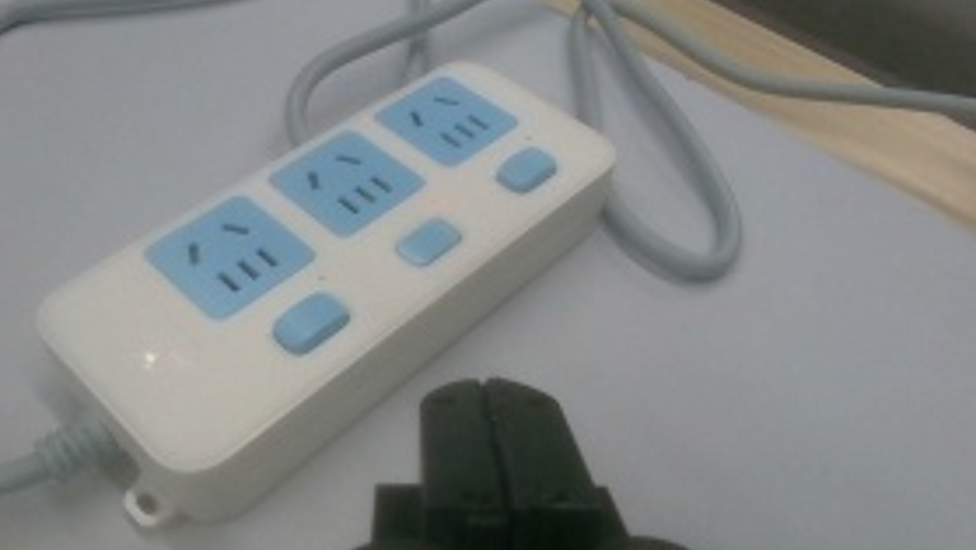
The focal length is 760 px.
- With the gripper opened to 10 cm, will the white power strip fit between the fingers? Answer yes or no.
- Yes.
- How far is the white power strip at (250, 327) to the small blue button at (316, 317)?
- ~1.7 cm.
